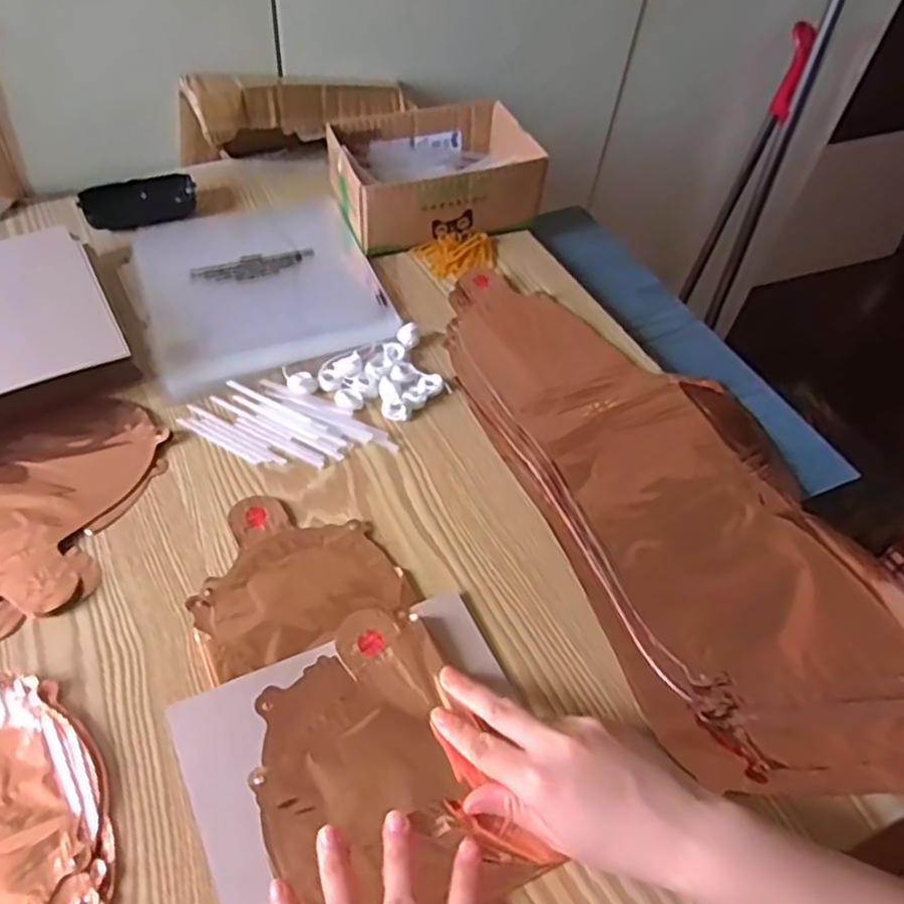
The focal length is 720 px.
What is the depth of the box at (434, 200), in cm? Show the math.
Endpoints: (335, 192), (548, 157)
Real size ~ 21.0 cm
Apparent size = sqrt((548 - 335)**2 + (192 - 157)**2) = 216 px
Distance from the camera = focal length * real size / apparent size = 720 * 21.0 / 216 = 70.0 cm
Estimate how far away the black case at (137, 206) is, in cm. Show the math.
Endpoints: (81, 211), (196, 190)
Real size ~ 11.8 cm
Apparent size = sqrt((196 - 81)**2 + (211 - 190)**2) = 117 px
Distance from the camera = focal length * real size / apparent size = 720 * 11.8 / 117 = 72.6 cm
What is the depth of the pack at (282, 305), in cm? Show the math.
Endpoints: (147, 331), (371, 264)
Real size ~ 21.3 cm
Apparent size = sqrt((371 - 147)**2 + (331 - 264)**2) = 234 px
Distance from the camera = focal length * real size / apparent size = 720 * 21.3 / 234 = 65.5 cm
